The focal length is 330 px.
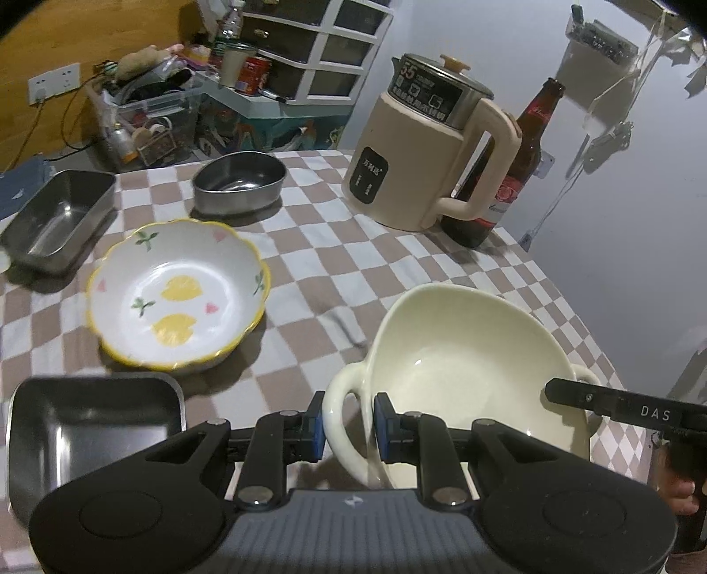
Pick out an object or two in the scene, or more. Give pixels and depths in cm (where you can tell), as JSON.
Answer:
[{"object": "brown beer bottle", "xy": [508, 176]}, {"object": "oval steel bowl", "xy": [239, 181], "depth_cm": 35.7}, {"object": "cream two-handled bowl", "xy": [464, 366], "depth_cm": 22.5}, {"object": "beige electric kettle", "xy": [429, 150], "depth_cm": 32.6}, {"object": "rectangular steel tray", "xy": [58, 216]}]

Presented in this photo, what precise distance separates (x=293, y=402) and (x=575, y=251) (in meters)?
0.607

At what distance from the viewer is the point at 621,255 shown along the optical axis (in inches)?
18.38

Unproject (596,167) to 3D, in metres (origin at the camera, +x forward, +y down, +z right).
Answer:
(0.434, -0.288, 0.452)

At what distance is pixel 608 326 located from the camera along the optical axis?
534mm

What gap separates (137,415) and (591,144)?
74.4cm

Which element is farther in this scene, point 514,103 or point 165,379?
point 514,103

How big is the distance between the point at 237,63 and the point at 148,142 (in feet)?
0.891

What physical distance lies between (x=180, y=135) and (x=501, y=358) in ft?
2.734

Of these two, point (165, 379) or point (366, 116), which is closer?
point (165, 379)

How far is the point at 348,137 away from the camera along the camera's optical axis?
2.598 feet

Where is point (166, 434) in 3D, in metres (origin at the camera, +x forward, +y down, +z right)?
(0.196, 0.077, -0.129)

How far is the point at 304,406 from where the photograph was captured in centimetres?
24.4

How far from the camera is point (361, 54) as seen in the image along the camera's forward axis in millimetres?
585

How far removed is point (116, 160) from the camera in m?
0.564

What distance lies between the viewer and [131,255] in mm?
234

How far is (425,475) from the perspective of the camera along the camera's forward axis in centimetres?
6.8

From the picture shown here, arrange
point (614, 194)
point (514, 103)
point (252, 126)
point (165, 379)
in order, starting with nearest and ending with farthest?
1. point (165, 379)
2. point (614, 194)
3. point (514, 103)
4. point (252, 126)
